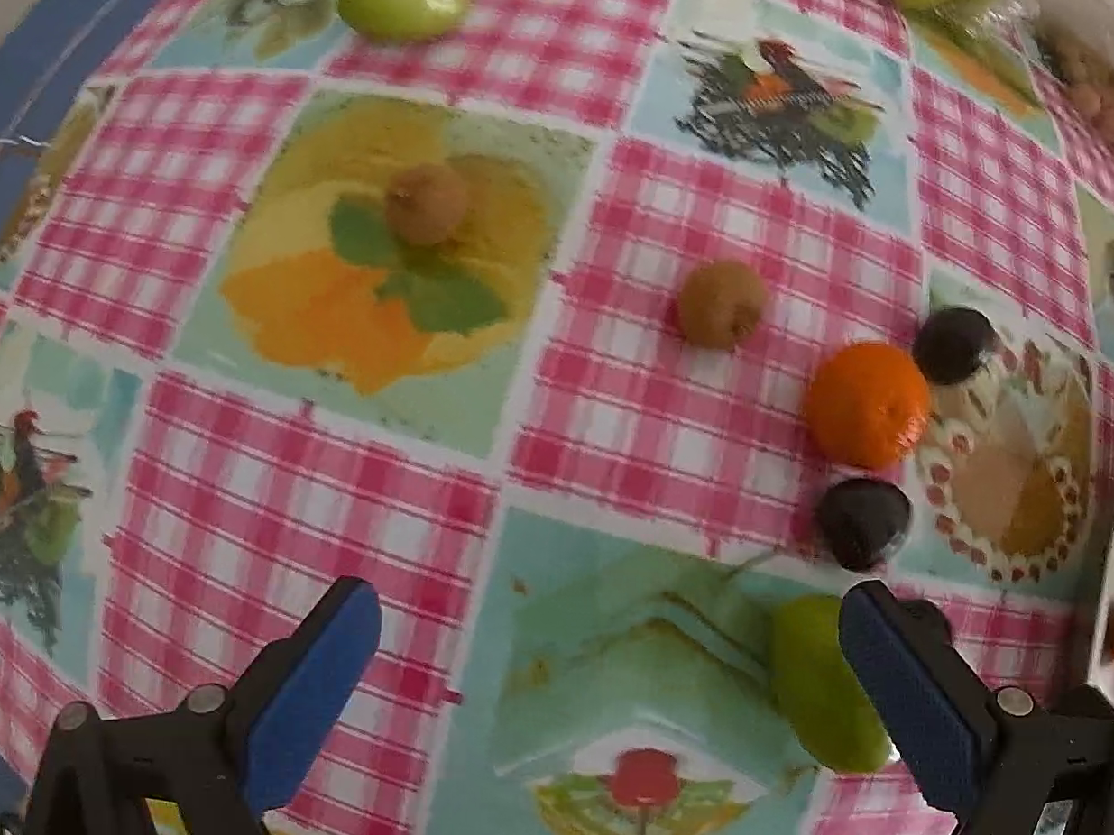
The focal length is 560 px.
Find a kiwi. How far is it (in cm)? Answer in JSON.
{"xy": [723, 298], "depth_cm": 14.2}
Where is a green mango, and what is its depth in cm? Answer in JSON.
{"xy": [819, 692], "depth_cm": 12.1}
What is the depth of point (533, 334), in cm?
15.6
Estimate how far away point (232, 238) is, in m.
0.150
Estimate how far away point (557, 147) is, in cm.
17.1
